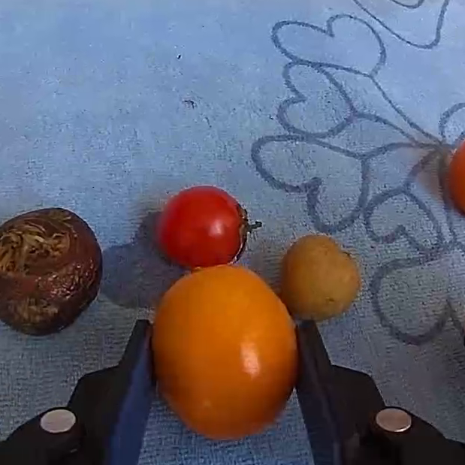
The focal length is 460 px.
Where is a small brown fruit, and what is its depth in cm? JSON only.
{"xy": [319, 277], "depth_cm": 13.5}
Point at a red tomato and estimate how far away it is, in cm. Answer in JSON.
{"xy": [201, 227], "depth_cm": 14.2}
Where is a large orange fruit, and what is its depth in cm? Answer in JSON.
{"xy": [225, 351], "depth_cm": 9.9}
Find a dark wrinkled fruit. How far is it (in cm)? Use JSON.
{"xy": [40, 270], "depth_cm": 12.2}
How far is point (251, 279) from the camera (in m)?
0.112
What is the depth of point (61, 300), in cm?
12.3
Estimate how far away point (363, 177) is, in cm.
19.1
